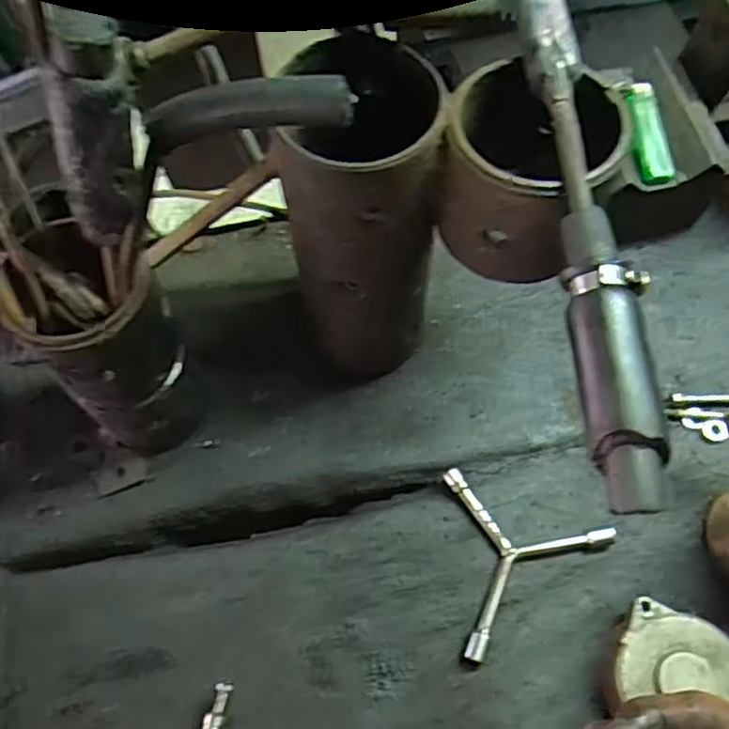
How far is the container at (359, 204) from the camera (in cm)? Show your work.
Edges: (372, 34), (337, 370)
Actual size across the view ≈ 21.0 cm
Size in the image = sqrt((372 - 337)^2 + (370 - 34)^2) = 338 px
Focal length ≈ 680 px
Distance from the camera = focal length * actual size / size in the image = 680 * 21.0 / 338 = 42.2 cm
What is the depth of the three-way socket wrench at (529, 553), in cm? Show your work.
Edges: (462, 475), (463, 661)
Actual size across the view ≈ 12.5 cm
Size in the image = sqrt((463 - 462)^2 + (661 - 475)^2) = 186 px
Distance from the camera = focal length * actual size / size in the image = 680 * 12.5 / 186 = 45.7 cm
